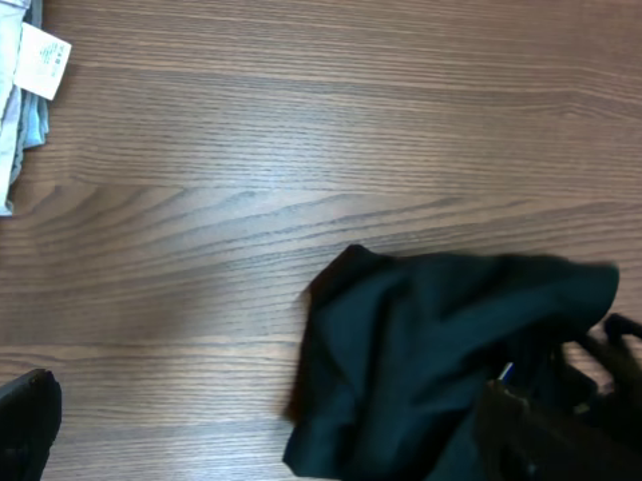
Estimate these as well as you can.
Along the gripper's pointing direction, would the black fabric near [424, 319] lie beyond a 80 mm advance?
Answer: yes
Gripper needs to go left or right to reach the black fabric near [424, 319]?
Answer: Looks like right.
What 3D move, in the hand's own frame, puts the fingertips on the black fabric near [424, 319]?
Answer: Go 117 mm right, 127 mm down and 200 mm forward.
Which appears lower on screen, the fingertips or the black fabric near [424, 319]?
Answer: The fingertips are lower in the 2D image.
